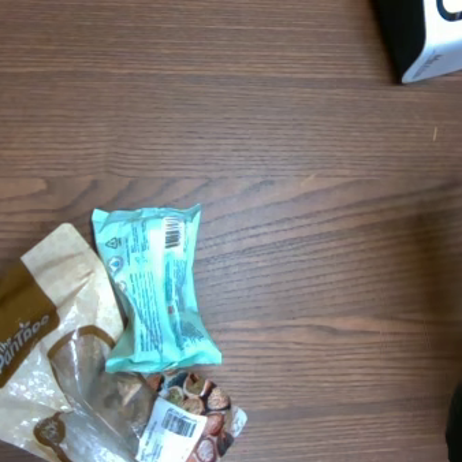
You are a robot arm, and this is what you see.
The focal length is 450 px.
Query: Tell me the sideways distance I'd have to cover to line up with the teal packet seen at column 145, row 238.
Result: That's 4.6 cm to the left.
Query: Please find the distance between the label seen at column 172, row 432 and the gripper's fingertips.
Result: Close to 23.1 cm.
Query: Report the distance the teal packet lies ahead of the fingertips along the gripper's heading.
Result: About 23.3 cm.
